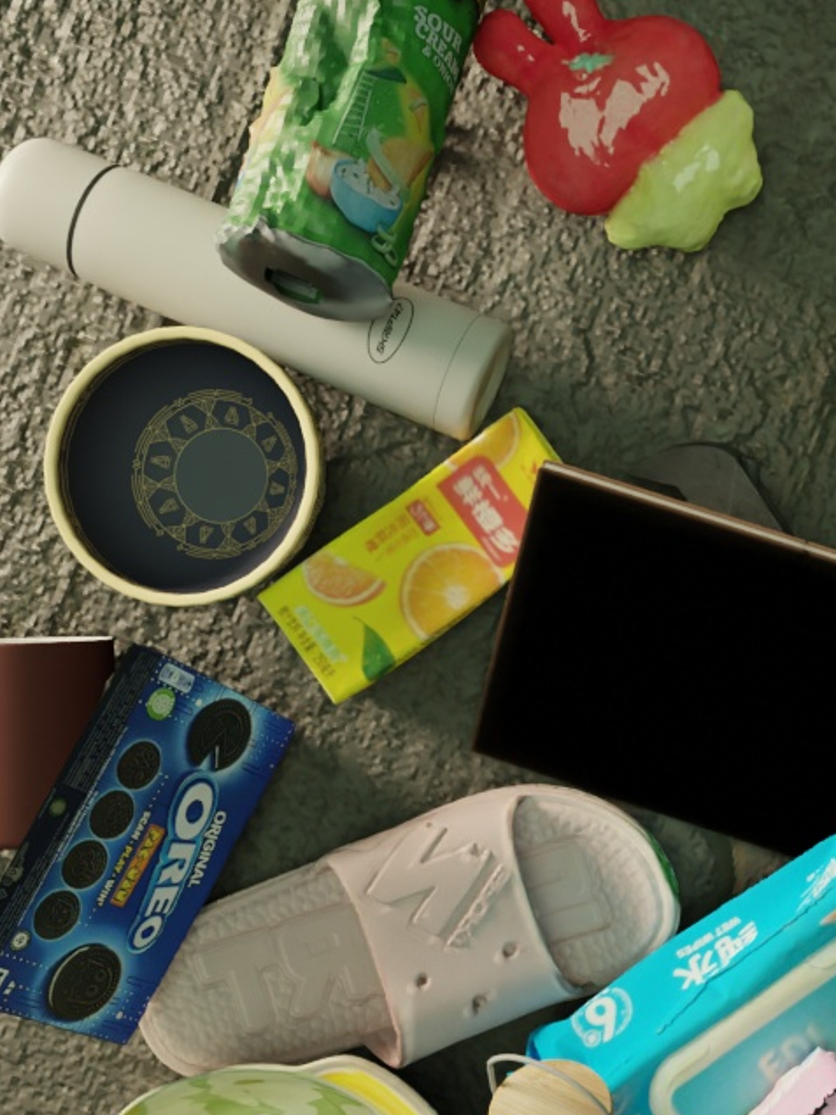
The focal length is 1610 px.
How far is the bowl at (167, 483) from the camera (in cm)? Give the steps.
Endpoints: (43, 465), (325, 467)
Physical size ≈ 11.8 cm
Size in pixels = sqrt((325 - 43)^2 + (467 - 465)^2) = 282 px
Depth = focal length * physical size / size in pixels = 1610 * 11.8 / 282 = 67.4 cm
